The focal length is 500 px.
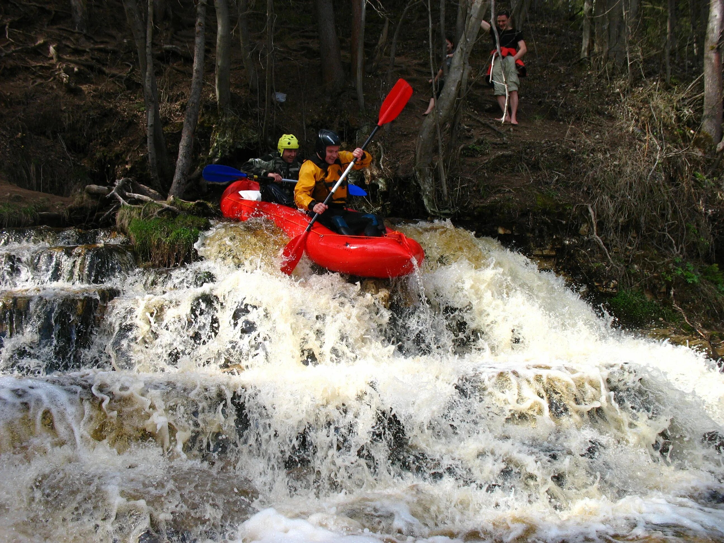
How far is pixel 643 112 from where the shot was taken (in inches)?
262

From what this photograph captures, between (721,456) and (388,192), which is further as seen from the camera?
(388,192)

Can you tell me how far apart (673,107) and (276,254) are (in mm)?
5575

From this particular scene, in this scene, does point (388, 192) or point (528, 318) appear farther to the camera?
point (388, 192)

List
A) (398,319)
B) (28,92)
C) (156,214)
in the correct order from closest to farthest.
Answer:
(398,319) → (156,214) → (28,92)

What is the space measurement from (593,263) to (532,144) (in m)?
2.06

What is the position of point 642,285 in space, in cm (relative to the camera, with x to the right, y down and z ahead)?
(314, 15, 555)

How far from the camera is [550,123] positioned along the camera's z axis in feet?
25.3

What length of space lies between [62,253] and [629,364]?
5.04m

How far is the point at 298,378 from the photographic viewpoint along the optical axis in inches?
142

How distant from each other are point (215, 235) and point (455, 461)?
343 cm

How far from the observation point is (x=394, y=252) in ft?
14.2

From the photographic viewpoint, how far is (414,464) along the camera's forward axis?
3104mm

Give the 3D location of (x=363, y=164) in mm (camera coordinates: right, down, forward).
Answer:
(19, -1137, 5277)

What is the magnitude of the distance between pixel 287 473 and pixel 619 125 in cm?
616

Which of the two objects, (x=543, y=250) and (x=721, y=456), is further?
(x=543, y=250)

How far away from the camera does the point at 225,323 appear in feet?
14.1

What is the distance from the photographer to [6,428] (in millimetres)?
2635

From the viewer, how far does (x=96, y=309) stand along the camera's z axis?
4.21 m

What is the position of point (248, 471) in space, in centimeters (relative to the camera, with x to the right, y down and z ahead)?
(-69, 121, 299)

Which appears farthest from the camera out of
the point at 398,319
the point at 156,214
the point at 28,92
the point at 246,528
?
the point at 28,92

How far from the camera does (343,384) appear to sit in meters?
3.51

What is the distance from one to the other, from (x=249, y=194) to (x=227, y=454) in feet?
11.3
